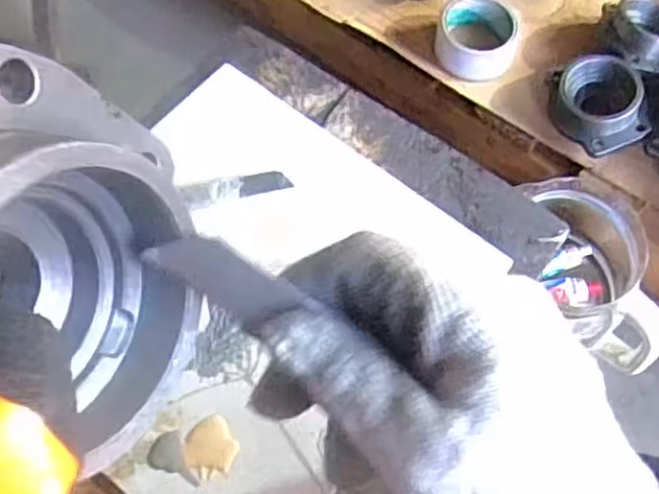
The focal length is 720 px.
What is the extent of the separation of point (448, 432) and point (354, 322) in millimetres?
43

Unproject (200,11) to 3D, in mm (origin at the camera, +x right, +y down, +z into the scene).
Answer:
(-197, -363, 1149)

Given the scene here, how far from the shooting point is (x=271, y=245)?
1.907ft

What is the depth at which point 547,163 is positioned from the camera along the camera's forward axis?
837 mm

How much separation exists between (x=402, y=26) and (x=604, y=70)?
249mm

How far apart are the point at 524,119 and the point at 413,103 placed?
15.7 centimetres

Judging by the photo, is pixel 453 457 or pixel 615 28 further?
pixel 615 28

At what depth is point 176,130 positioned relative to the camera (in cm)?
61.8

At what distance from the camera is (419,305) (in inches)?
7.69

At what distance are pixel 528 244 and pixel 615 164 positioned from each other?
0.30 meters

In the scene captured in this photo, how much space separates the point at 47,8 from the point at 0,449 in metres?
0.95

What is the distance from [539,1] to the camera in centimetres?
90.2

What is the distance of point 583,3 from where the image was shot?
89.7 cm

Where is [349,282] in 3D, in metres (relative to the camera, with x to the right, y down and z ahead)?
(0.006, 0.010, 0.207)

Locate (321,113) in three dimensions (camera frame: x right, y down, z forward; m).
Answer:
(-0.006, -0.117, 0.641)

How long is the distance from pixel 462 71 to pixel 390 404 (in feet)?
2.38

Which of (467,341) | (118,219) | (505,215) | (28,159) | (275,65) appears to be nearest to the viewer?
(28,159)

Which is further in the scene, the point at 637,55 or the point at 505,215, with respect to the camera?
the point at 637,55

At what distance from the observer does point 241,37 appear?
0.68 m

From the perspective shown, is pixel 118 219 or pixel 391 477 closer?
pixel 391 477

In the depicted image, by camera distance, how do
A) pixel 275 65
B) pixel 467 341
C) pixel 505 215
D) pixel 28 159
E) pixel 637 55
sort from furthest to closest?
1. pixel 637 55
2. pixel 275 65
3. pixel 505 215
4. pixel 467 341
5. pixel 28 159

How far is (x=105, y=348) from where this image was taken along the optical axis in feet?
0.72

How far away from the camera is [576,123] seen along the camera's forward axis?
80.9 centimetres
